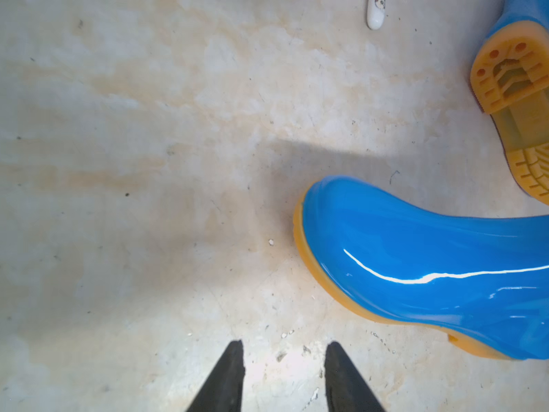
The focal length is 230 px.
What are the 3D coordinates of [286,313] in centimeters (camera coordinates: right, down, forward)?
(0.9, 7.2, 16.3)

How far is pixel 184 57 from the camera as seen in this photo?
0.148m

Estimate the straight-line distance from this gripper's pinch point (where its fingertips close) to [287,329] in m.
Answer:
0.075

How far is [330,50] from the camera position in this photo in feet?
0.632

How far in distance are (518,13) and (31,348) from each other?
0.447 m

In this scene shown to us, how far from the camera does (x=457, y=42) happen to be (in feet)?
0.854

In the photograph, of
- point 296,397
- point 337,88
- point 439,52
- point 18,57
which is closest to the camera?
point 18,57

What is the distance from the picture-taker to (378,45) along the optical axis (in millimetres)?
214

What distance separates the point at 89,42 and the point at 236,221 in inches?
4.80

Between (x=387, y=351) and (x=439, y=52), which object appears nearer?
(x=387, y=351)

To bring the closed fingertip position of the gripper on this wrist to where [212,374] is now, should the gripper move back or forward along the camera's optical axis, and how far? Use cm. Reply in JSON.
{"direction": "back", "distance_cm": 2.2}

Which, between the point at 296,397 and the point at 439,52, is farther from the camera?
the point at 439,52

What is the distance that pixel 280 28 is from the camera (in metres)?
0.176

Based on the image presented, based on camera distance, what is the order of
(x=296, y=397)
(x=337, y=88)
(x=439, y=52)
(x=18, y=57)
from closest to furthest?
(x=18, y=57)
(x=296, y=397)
(x=337, y=88)
(x=439, y=52)

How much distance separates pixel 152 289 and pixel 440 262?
0.153 m

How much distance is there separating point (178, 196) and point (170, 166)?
0.058 feet

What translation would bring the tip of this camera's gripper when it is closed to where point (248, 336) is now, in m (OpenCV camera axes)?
(-0.018, 0.028, 0.058)

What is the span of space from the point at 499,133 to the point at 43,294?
1.438 feet

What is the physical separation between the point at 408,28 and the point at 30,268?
13.27 inches

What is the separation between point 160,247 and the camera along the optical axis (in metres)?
0.135

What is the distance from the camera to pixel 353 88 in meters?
0.199

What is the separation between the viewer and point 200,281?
143 millimetres

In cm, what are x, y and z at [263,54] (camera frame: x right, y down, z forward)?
(-0.8, -10.2, 16.9)

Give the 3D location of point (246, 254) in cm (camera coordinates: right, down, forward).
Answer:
(-1.9, 3.1, 15.4)

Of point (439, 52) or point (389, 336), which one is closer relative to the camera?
point (389, 336)

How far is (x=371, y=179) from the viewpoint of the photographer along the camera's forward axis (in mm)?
200

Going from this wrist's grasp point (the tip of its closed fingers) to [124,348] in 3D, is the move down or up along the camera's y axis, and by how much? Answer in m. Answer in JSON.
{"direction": "down", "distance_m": 0.020}
